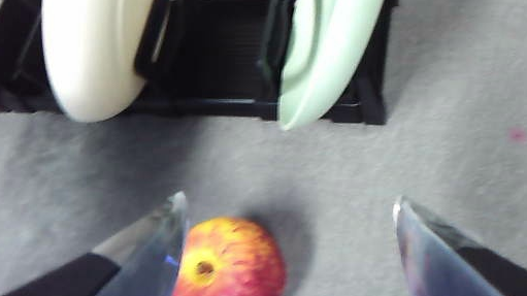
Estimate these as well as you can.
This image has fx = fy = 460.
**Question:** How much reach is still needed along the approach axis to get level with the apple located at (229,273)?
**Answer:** About 11.7 cm along the axis.

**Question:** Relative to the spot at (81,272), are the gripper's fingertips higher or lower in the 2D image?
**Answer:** The gripper's fingertips are higher in the 2D image.

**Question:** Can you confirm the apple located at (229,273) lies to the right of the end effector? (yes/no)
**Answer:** No.

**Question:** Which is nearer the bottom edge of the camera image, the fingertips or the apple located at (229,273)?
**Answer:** The apple located at (229,273) is closer to the bottom edge than the fingertips.

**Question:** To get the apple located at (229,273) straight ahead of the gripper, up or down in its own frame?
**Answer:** Go down.

